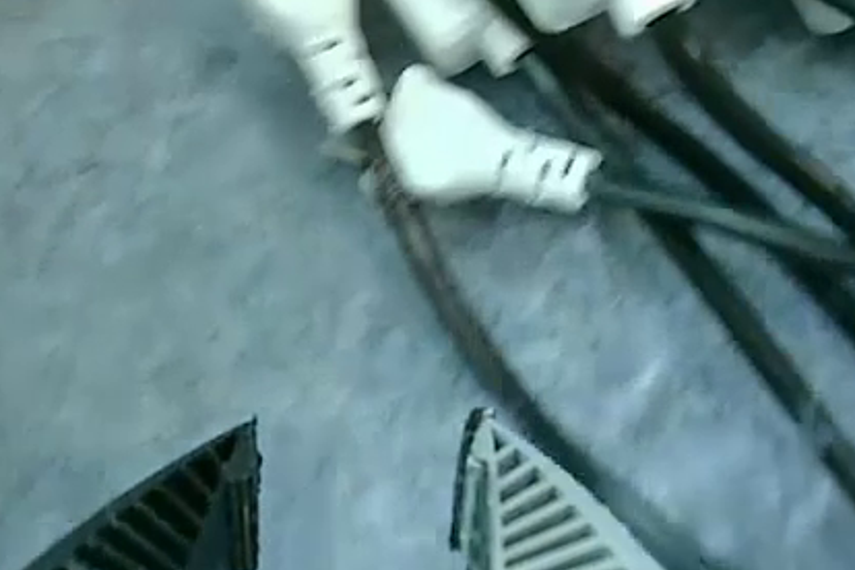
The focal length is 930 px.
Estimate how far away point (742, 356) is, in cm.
16.7
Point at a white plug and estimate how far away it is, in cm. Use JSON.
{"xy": [453, 149], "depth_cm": 17.4}
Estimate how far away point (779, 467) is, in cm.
16.4
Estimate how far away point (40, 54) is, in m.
0.23
